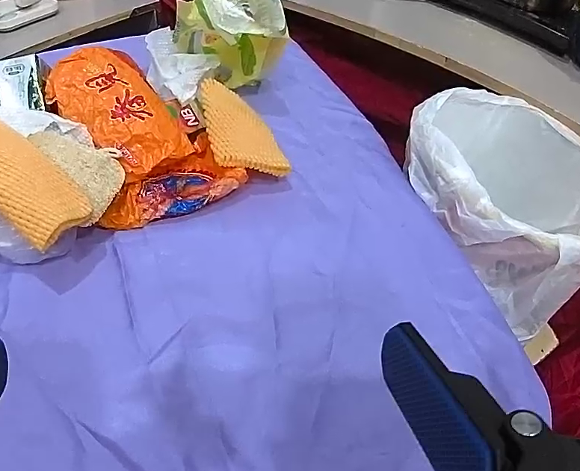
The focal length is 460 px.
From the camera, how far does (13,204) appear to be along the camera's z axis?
0.866 ft

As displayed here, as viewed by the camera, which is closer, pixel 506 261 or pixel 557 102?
pixel 506 261

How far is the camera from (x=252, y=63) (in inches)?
18.00

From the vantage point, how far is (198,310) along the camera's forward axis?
1.027 feet

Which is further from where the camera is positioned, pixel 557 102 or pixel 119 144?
pixel 557 102

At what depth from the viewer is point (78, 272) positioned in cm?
31.8

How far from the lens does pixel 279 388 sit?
28.2 centimetres

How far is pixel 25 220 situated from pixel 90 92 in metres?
0.142

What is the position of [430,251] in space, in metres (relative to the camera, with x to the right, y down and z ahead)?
(0.120, 0.015, 0.380)

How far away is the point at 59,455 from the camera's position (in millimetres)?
226

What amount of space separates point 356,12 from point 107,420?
645mm

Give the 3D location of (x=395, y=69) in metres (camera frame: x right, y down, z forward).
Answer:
(0.184, -0.269, 0.722)

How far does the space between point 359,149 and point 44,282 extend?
325mm

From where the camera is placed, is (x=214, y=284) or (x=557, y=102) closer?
(x=214, y=284)

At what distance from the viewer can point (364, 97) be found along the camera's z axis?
73.7 centimetres

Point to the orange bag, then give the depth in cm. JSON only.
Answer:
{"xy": [118, 105], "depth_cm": 35.4}

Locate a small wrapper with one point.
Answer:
(189, 117)

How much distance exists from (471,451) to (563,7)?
84.4 cm

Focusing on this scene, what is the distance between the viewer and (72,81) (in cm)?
34.6
